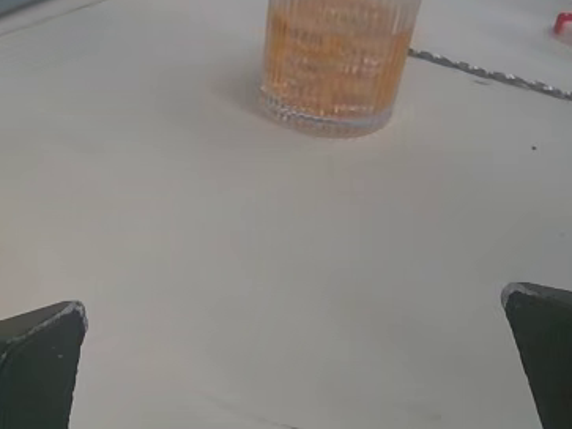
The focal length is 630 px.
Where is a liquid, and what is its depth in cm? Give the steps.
Pixel: (336, 51)
Opposite edges: (265, 48), (403, 60)
Apparent size = √((403 - 265)² + (60 - 48)²) = 139 px
Physical size ≈ 6.2 cm
Distance = focal length · physical size / apparent size = 630 · 6.2 / 139 = 28.1 cm
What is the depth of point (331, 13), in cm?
25.9
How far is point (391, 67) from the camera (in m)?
0.279
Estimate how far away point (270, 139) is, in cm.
29.3
